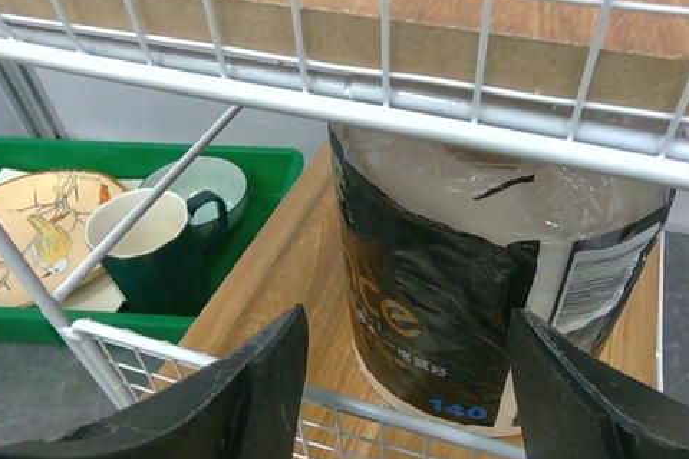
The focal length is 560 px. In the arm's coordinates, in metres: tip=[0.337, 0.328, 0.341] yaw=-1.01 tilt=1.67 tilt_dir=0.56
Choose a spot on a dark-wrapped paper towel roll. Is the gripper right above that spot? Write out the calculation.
Dark-wrapped paper towel roll: pixel (461, 237)
Where the gripper would land: (407, 323)
Gap right in the image ≈ 0.012 m
Gap up in the image ≈ 0.003 m
Image right, in the arm's axes = (cos(yaw), sin(yaw)) = (cos(-1.01), sin(-1.01)) = (0.532, -0.847)
Image up, in the arm's axes = (-sin(yaw), cos(yaw)) = (0.847, 0.532)
Move = gap right × image right + gap up × image up = 0.012 × (0.532, -0.847) + 0.003 × (0.847, 0.532) = (0.009, -0.009) m
Target = tip + move = (0.337, 0.328) + (0.009, -0.009) = (0.346, 0.319) m
Length of the move = √(0.009² + (-0.009)²) = 0.013 m
Lined up (within 0.02 m)? 0.013 < 0.02, so yes
